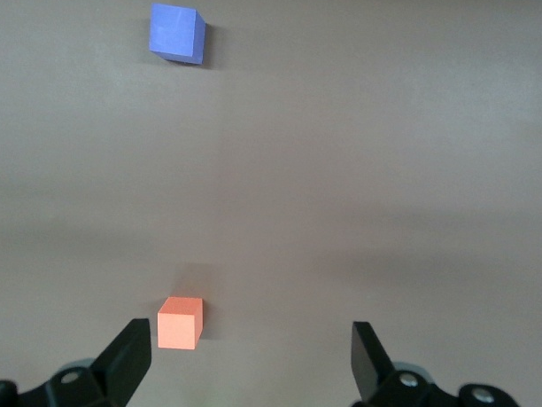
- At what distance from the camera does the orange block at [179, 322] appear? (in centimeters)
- 55.4 centimeters
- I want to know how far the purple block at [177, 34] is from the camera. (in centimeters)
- 46.1 centimeters
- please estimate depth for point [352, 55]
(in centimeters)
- 51.8 centimeters
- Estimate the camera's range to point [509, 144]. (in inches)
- 21.4 inches
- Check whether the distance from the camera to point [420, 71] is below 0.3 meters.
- No
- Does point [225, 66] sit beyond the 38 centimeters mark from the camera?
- Yes
